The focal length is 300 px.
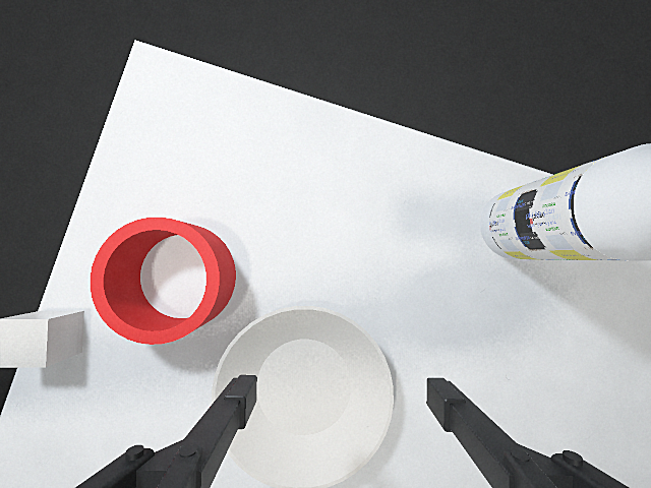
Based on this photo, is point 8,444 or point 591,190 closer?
point 591,190

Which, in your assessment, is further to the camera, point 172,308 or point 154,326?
point 172,308

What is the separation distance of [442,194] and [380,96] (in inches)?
40.23

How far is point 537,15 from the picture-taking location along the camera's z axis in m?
1.196

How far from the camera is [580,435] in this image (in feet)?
0.922

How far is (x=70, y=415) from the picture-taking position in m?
0.266

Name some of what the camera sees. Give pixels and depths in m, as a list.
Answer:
- cube (41,338): 0.233 m
- plate (308,397): 0.270 m
- bottle (577,212): 0.181 m

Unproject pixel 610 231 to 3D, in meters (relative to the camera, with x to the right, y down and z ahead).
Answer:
(0.155, -0.007, 0.165)

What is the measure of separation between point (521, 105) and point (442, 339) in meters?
1.276

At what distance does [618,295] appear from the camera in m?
0.288

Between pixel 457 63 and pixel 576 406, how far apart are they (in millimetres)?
1267

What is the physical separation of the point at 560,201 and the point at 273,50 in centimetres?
124.6

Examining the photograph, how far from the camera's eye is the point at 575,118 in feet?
3.880

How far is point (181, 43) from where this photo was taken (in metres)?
1.142

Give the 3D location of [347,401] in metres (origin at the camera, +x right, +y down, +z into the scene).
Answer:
(0.020, 0.141, 0.271)

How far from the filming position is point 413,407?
27.7cm

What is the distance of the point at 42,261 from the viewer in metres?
1.090

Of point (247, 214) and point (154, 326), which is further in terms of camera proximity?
point (247, 214)
